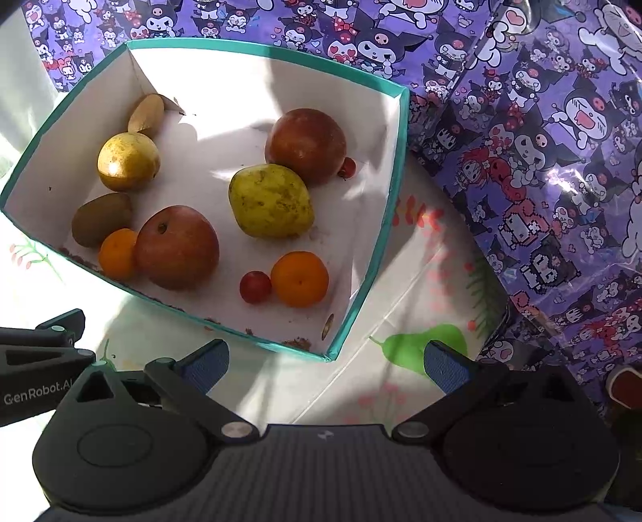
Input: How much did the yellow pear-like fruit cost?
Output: I can't tell its price from the photo.
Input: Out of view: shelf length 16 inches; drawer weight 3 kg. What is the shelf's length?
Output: 16 inches
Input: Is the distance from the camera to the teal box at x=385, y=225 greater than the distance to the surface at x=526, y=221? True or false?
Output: False.
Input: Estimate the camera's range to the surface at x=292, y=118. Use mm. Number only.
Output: 222
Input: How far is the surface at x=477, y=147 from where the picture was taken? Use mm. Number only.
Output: 219
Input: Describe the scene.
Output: A shallow box with a white inside and a teal rim holds an assortment of fruit on a light cloth with a printed pattern. A shiny purple sheet covered in cartoon characters lies behind it. Black gripper parts fill the bottom of the view.
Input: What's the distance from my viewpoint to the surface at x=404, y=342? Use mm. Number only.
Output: 249
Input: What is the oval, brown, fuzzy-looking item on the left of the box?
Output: It looks like a kiwi.
